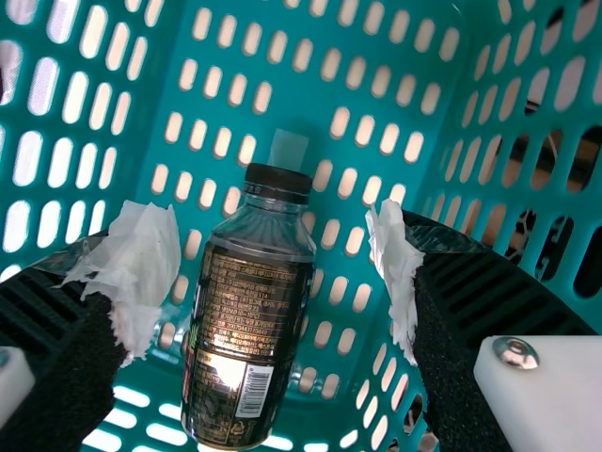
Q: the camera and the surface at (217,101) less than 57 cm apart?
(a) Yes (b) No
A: a
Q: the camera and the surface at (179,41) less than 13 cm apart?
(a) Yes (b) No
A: b
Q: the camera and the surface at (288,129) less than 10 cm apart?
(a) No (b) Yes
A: a
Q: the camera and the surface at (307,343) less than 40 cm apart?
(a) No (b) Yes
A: b
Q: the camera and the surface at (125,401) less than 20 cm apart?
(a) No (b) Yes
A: a
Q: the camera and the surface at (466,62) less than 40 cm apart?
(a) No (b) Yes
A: b
